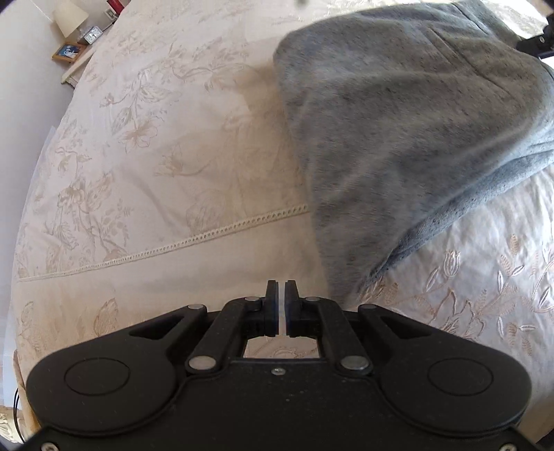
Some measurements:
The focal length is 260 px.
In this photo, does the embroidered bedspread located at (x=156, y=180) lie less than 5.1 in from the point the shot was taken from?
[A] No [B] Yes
A
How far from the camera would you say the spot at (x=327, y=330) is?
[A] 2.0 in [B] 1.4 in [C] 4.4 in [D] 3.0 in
D
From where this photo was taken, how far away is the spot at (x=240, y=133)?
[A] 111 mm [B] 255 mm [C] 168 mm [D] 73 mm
B
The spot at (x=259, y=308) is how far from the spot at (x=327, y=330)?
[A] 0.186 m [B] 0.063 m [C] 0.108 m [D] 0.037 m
D
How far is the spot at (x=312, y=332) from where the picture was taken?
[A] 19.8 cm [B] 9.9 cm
B
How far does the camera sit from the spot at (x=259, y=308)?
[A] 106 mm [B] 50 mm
A
